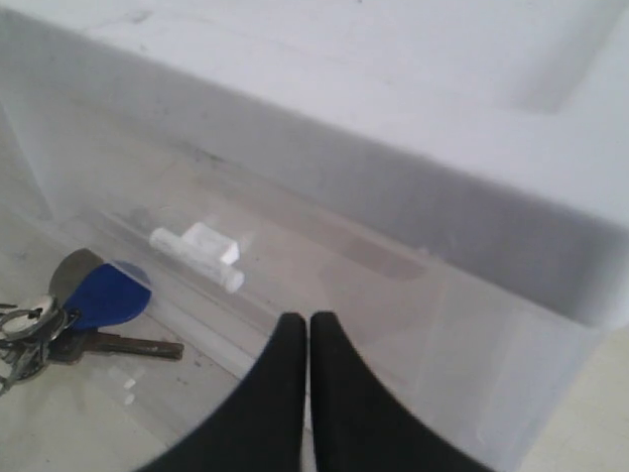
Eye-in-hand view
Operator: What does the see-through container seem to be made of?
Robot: Clear plastic
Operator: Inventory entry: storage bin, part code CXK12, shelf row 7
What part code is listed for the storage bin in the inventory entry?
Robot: CXK12
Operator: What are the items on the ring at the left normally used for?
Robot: Opening locks
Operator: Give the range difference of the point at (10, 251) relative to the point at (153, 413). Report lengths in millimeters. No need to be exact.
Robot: It's 91 mm farther away.
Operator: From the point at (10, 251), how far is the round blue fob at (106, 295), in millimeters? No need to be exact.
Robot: Roughly 95 mm in a straight line.
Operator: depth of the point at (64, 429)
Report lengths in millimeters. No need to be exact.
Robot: Looks like 285 mm.
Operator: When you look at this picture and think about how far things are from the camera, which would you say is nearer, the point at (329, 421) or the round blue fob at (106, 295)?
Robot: That's the point at (329, 421).
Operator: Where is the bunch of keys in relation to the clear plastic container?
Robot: The keys are next to the clear plastic container.
